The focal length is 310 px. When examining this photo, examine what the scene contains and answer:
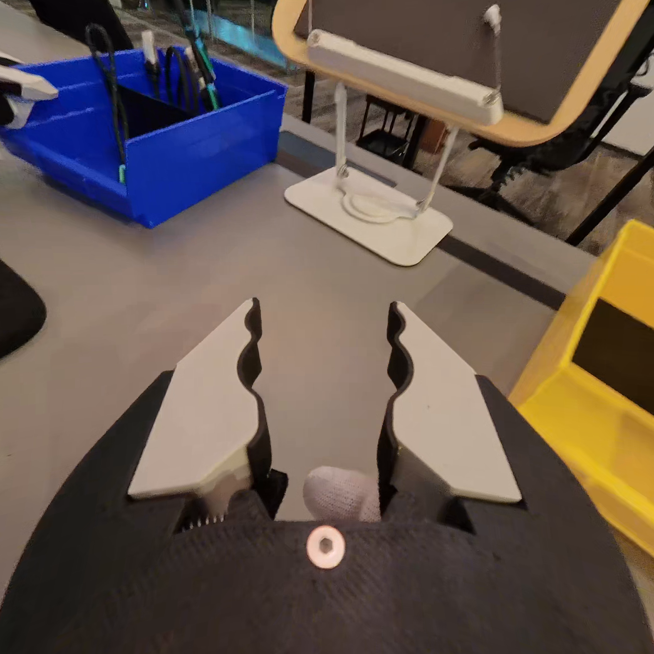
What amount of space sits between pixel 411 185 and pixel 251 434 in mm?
578

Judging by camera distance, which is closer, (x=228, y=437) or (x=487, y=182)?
(x=228, y=437)

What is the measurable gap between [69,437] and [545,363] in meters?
0.362

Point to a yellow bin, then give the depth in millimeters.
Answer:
[595, 444], 283 millimeters

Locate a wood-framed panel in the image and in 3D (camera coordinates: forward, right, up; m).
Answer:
(475,24), at (0.305, 0.143, 0.289)

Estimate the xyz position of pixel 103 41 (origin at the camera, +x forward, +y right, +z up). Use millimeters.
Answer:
(968, -684, 871)

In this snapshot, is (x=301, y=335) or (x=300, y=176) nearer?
(x=301, y=335)

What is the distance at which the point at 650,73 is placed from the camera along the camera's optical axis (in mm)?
2855

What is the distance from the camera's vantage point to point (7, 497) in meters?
0.195

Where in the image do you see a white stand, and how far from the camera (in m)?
(371, 212), 0.456 m

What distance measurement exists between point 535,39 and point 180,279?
1.353 feet

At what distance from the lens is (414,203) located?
507 millimetres

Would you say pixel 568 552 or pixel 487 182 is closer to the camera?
pixel 568 552

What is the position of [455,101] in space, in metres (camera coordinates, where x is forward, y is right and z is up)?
(0.300, 0.123, 0.213)

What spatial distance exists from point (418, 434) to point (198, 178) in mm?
430

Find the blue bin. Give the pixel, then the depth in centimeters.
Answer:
(195, 152), 37.0 centimeters

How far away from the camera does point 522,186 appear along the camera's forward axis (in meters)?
2.437

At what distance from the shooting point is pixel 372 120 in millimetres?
2811

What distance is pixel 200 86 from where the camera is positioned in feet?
1.440

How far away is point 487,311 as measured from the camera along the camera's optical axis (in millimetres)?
375

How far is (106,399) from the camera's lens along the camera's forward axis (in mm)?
242
